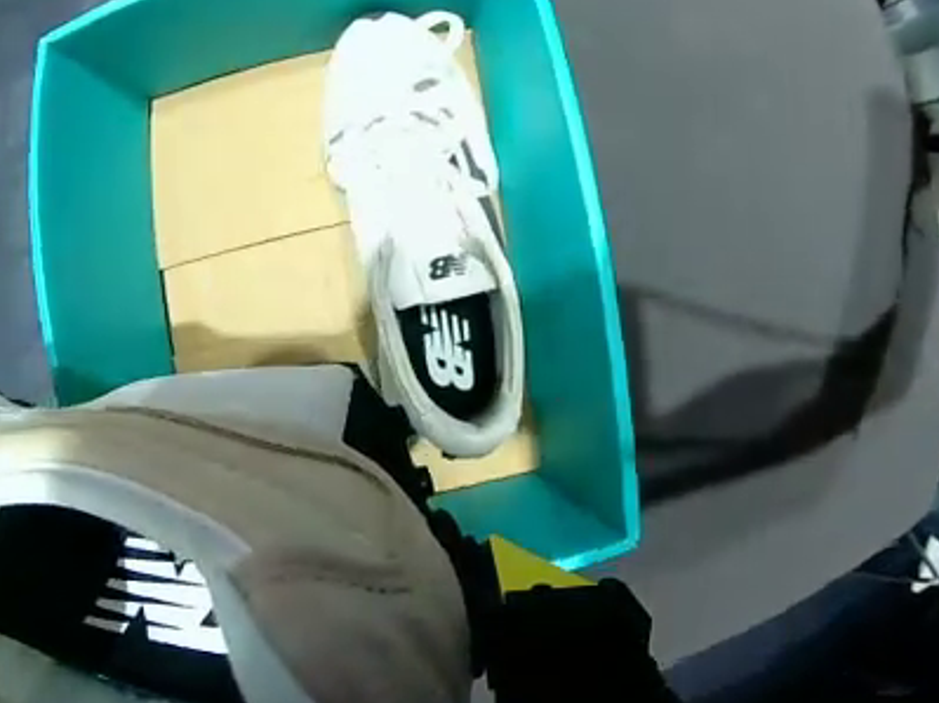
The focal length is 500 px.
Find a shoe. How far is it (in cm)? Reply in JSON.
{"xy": [415, 170], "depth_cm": 25.5}
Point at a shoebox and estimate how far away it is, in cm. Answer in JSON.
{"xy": [189, 219], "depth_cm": 32.2}
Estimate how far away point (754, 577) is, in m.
0.443
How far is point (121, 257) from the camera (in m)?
0.272
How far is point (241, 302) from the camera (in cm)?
33.7
